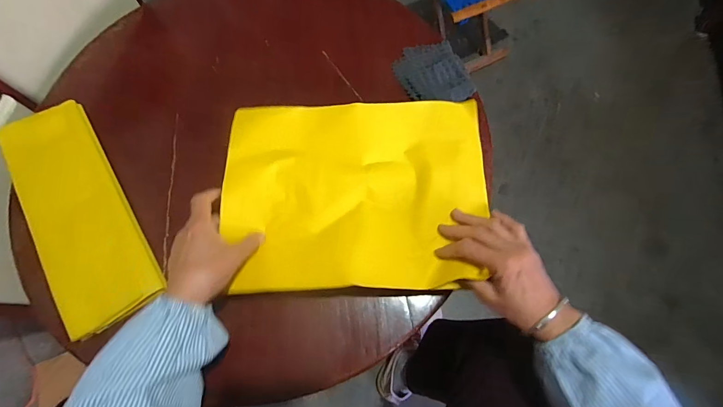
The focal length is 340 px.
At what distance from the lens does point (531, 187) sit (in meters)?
1.10

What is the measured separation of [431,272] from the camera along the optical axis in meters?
0.43

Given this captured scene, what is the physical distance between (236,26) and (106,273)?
46.1 centimetres

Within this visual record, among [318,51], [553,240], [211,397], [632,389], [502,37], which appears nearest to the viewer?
[632,389]

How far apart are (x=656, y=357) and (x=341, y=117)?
121.4 centimetres

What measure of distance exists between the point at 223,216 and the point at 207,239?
0.06m

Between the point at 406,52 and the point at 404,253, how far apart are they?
14.67 inches

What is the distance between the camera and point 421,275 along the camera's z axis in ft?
1.43

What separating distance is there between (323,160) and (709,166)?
4.658 ft

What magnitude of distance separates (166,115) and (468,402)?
637 millimetres

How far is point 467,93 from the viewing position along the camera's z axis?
0.58 m

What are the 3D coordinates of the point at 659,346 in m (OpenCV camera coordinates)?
(0.877, 0.420, 1.008)

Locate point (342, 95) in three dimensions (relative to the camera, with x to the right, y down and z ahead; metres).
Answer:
(-0.032, -0.182, 0.581)

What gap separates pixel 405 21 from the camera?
0.64 meters

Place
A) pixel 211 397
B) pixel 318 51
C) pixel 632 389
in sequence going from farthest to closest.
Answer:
1. pixel 318 51
2. pixel 211 397
3. pixel 632 389

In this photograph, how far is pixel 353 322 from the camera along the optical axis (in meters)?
0.46

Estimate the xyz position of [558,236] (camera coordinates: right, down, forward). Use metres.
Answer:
(0.598, 0.100, 1.042)

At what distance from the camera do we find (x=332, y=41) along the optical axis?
621 mm

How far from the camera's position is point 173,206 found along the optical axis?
1.661 feet

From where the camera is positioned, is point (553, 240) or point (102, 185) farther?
point (553, 240)

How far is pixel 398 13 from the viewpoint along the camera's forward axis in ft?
2.12

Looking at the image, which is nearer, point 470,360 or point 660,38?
point 470,360

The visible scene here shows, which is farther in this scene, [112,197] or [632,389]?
[112,197]
